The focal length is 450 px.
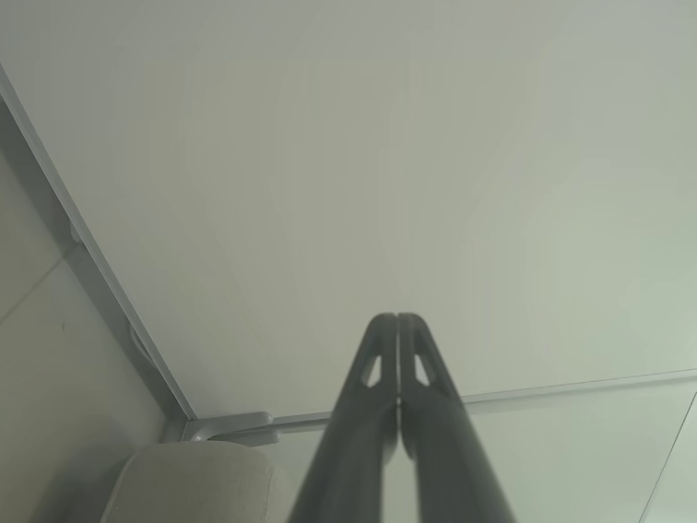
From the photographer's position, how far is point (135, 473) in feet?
2.091

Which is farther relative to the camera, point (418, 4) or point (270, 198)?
point (270, 198)

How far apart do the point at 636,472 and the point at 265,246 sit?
3.269 ft

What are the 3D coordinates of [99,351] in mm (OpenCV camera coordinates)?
(-429, 157, 826)

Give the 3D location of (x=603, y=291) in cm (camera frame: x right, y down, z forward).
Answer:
(43.8, 5.3, 73.5)

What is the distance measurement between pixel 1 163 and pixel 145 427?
0.535m

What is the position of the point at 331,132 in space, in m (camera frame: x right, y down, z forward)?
(-0.023, -0.177, 0.626)

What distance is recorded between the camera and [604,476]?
1.004 m

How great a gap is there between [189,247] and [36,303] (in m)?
0.223

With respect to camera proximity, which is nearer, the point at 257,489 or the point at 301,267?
the point at 257,489

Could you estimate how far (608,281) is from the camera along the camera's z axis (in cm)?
71.9

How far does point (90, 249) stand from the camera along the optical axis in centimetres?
78.4

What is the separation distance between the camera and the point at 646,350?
0.800m

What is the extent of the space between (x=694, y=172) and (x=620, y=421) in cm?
55.2

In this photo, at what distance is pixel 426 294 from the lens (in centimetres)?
77.8

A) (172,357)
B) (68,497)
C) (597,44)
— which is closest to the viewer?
(597,44)

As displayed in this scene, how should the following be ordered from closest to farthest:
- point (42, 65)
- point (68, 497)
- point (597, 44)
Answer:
point (597, 44)
point (42, 65)
point (68, 497)

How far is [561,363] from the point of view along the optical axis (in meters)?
0.845

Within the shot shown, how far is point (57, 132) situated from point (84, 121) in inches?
1.83

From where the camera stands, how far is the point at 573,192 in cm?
63.0

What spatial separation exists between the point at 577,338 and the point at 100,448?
86.1 cm

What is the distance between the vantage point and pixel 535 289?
74.8 cm

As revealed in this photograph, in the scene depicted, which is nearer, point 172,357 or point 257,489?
point 257,489
